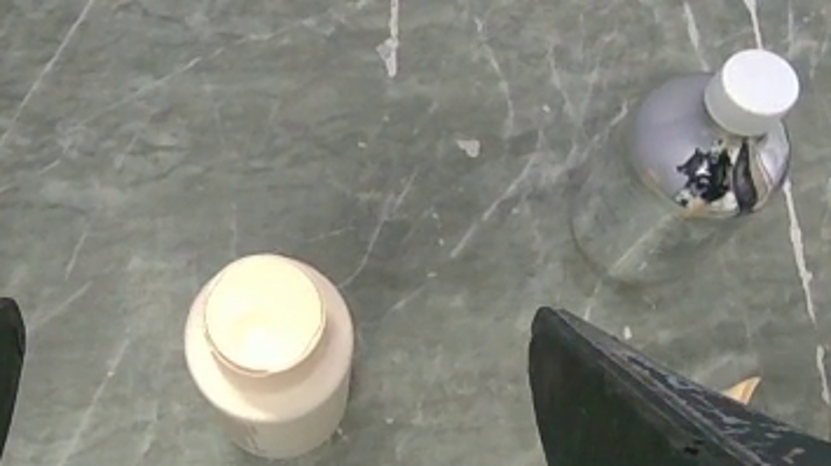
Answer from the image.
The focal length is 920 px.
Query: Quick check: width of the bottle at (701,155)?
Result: Roughly 6.8 centimeters
